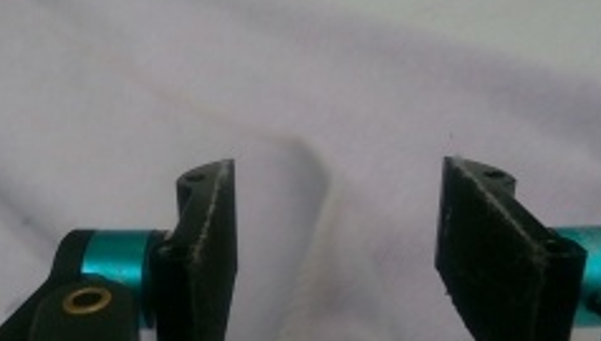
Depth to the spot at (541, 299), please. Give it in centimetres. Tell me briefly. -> Roughly 7.1 centimeters.
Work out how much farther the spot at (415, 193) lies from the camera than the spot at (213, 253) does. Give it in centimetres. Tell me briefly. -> 9.0 centimeters, approximately.
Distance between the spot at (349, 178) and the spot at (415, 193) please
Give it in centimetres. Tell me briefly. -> Straight line: 2.2 centimeters.
